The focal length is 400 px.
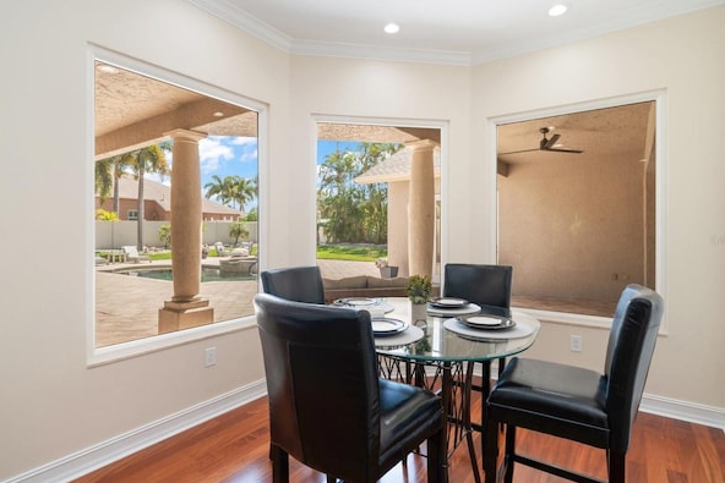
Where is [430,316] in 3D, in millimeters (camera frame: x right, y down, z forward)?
(397, 435, 2354)

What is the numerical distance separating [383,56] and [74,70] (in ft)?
7.48

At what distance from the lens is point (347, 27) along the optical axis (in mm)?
3140

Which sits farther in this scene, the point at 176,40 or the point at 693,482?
the point at 176,40

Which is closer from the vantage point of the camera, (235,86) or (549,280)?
(235,86)

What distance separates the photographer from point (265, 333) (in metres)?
1.45

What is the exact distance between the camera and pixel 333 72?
344cm

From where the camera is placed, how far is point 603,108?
3131 millimetres

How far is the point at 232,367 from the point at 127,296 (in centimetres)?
91

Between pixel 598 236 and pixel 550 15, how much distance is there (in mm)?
1780

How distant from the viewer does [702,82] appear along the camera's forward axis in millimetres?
2697

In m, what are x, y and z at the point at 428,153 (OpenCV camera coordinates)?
(0.60, -0.81, 3.69)

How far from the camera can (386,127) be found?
142 inches

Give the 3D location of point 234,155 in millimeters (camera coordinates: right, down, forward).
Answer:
(-992, -665, 3141)

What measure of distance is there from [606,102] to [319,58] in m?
2.31

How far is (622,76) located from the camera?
2967 millimetres

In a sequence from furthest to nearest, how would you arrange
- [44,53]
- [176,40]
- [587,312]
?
[587,312] → [176,40] → [44,53]

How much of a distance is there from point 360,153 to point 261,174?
2.96 ft

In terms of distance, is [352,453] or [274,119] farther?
[274,119]

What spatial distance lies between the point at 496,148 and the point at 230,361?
2.83 m

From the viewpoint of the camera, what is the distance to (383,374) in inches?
135

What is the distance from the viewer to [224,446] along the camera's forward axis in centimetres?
243

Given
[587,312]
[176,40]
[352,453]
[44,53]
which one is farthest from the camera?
[587,312]
